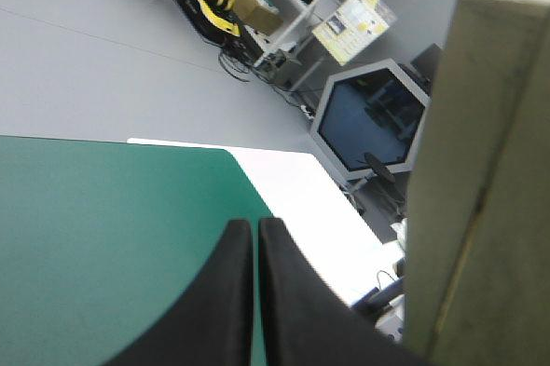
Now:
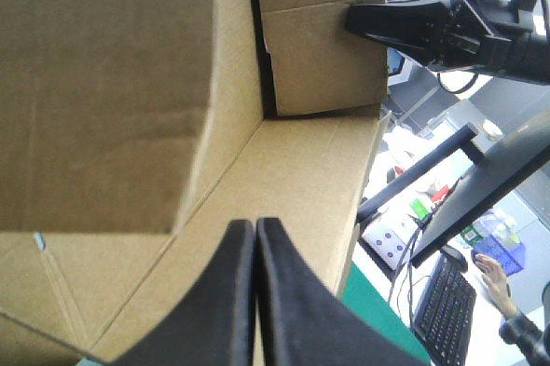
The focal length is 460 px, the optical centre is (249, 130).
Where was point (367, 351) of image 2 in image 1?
on the gripper
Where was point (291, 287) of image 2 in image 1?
on the gripper
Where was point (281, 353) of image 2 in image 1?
on the gripper
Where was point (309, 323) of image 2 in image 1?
on the gripper
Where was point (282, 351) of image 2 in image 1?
on the gripper
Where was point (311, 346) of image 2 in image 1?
on the gripper
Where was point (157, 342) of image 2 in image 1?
on the gripper
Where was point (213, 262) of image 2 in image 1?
on the gripper
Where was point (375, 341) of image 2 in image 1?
on the gripper
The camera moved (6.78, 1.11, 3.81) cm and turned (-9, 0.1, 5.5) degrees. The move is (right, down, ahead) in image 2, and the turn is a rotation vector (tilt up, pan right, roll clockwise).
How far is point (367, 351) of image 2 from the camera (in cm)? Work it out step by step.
Match in image 1: it moves with the camera, so can't triangulate
Estimated depth: about 6.3 cm
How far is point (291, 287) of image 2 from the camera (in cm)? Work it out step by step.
Match in image 1: it moves with the camera, so can't triangulate
Estimated depth: about 8.3 cm
